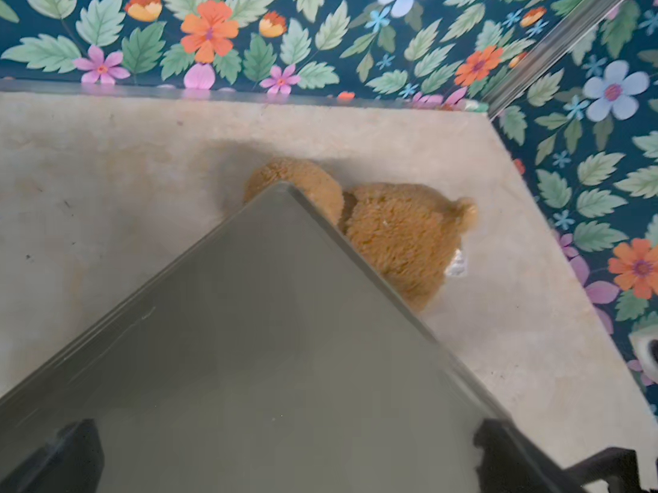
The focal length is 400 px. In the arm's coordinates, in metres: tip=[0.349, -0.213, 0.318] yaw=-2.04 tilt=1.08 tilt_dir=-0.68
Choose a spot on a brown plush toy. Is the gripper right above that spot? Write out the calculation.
Brown plush toy: at (400, 222)
Going straight down, the gripper lands at: (213, 463)
Offset right in the picture ≈ 0.181 m
Offset up in the picture ≈ 0.200 m
Picture right, in the arm's axes = (cos(yaw), sin(yaw)) = (cos(-2.04), sin(-2.04)) = (-0.452, -0.892)
Picture up, in the arm's axes = (-sin(yaw), cos(yaw)) = (0.892, -0.452)
Move = offset right × picture right + offset up × picture up = 0.181 × (-0.452, -0.892) + 0.200 × (0.892, -0.452) = (0.097, -0.252) m
New position = tip + move = (0.349, -0.213) + (0.097, -0.252) = (0.446, -0.465) m
Distance to move = √(0.097² + (-0.252)²) = 0.270 m
Lined up (within 0.02 m)? 0.270 ≥ 0.02, so no
